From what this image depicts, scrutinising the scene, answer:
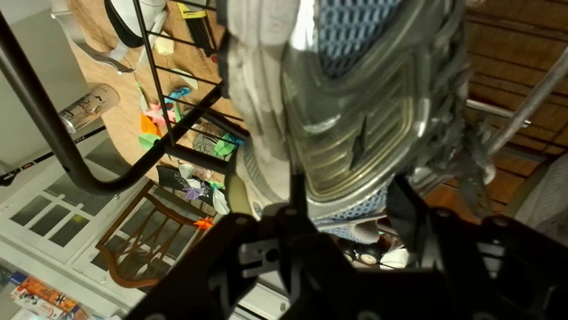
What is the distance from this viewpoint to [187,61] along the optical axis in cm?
66.8

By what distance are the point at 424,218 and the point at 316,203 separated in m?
0.053

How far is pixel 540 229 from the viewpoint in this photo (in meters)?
0.181

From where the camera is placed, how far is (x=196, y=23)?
1.935ft

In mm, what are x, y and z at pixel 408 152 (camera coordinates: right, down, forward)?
(58, -4, 154)

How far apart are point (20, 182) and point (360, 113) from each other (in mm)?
2305

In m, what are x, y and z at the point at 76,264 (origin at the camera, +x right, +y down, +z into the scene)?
(-1.106, 0.546, 1.721)

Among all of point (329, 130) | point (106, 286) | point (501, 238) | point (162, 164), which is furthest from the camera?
point (106, 286)

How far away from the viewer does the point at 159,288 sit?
3.39 inches

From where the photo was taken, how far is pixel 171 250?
70.25 inches

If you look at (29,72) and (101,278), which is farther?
(101,278)

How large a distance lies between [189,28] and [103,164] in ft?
6.326

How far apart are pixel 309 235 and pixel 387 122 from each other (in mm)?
70

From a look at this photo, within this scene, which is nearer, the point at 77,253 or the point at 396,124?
the point at 396,124

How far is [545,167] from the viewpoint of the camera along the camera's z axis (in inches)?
7.78

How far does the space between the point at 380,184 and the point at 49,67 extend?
2033 millimetres

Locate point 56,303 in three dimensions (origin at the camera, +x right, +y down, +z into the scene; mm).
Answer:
(-1194, 736, 1690)

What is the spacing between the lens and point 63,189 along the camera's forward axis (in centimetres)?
197.5

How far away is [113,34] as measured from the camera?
713 millimetres

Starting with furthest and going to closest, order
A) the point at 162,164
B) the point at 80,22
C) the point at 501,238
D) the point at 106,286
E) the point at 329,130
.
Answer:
the point at 106,286
the point at 162,164
the point at 80,22
the point at 329,130
the point at 501,238

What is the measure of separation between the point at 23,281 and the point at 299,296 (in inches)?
87.36

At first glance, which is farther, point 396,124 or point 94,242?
point 94,242

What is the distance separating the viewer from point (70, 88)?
185.4cm
